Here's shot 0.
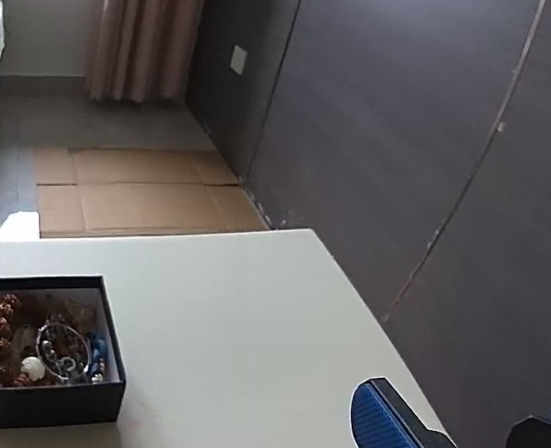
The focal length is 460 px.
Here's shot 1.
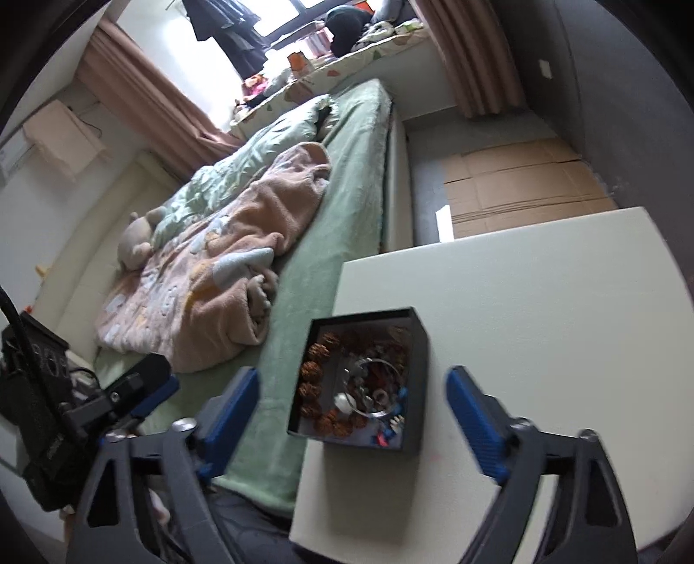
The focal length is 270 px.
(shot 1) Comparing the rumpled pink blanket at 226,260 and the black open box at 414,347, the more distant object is the rumpled pink blanket.
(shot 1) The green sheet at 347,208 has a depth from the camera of 0.474 m.
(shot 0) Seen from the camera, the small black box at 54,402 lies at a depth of 0.285 m.
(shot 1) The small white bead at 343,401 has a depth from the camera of 0.223 m.
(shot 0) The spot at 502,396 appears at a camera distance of 0.724 m.
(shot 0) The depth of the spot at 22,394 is 0.266 m.
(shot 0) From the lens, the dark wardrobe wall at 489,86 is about 0.760 m away.
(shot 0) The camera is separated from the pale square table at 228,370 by 0.419 m.
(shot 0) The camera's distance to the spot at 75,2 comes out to 1.560 m.
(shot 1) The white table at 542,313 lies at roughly 0.205 m from the camera.
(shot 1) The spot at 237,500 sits 0.240 m from the camera.
